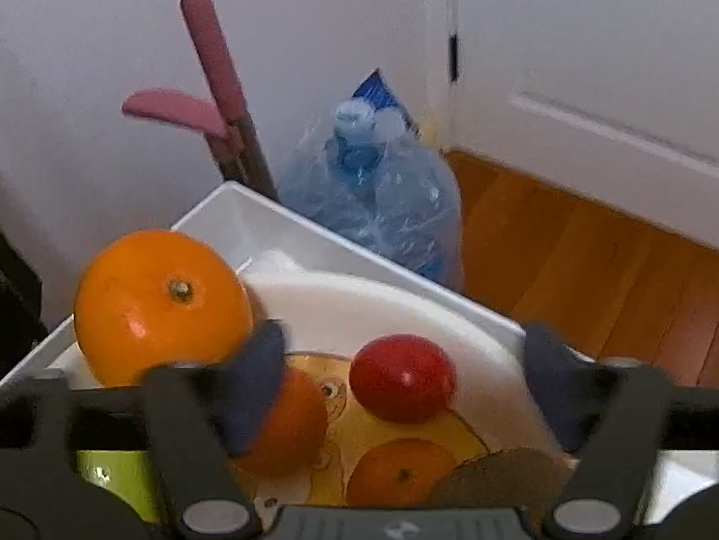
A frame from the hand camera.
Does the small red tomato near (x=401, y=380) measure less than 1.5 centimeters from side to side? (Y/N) N
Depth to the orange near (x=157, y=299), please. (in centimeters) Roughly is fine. ~17 centimeters
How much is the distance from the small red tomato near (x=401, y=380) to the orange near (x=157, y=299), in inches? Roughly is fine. ~3 inches
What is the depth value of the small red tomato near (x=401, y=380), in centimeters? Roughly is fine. ~19 centimeters
